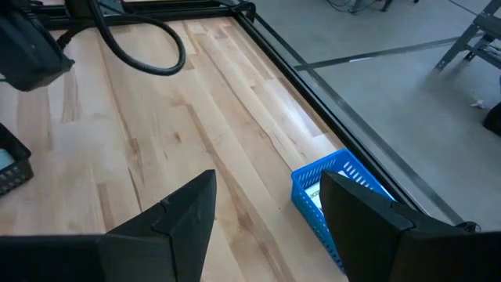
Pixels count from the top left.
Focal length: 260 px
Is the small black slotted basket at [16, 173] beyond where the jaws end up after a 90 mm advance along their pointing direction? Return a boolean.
True

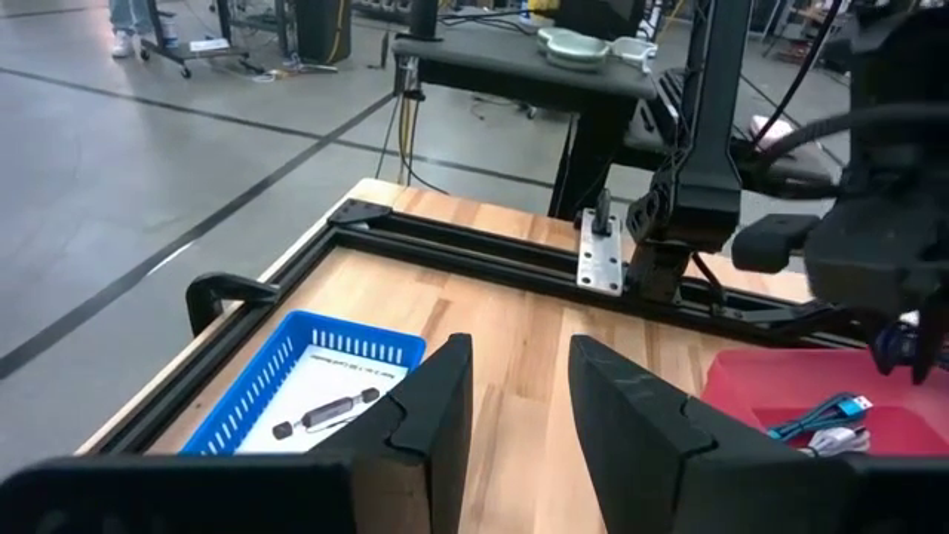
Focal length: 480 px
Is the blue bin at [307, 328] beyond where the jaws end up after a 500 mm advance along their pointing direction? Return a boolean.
False

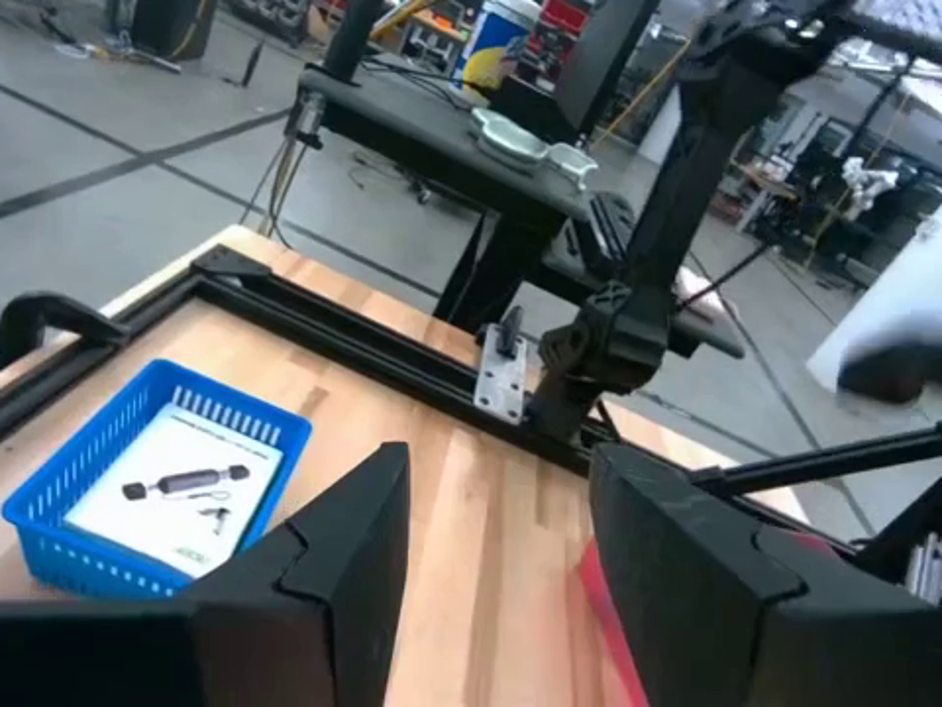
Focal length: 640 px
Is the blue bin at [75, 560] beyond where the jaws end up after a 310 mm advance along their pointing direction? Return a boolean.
False

